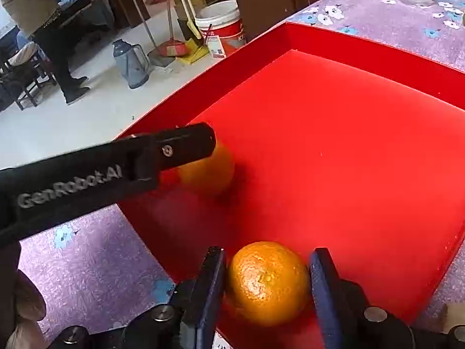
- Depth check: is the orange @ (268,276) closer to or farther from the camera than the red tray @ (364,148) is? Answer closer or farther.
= closer
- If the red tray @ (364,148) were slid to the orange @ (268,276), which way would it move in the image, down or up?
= down
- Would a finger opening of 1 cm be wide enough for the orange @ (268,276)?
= No.
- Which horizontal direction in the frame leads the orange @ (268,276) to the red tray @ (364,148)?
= right
